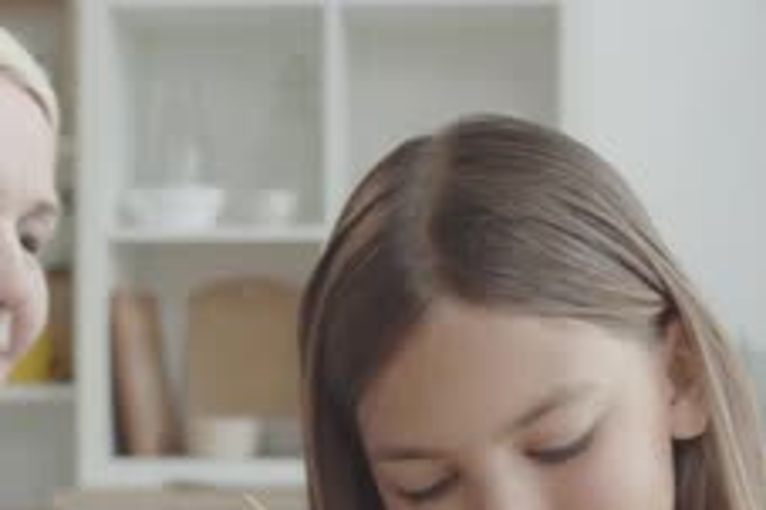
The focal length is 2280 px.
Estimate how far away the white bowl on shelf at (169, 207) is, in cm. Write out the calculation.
Opposite edges: (123, 207), (224, 207)
Actual size ≈ 17.8 cm
Apparent size = 224 - 123 = 101 px
Depth = focal length * actual size / apparent size = 2280 * 17.8 / 101 = 401.8 cm
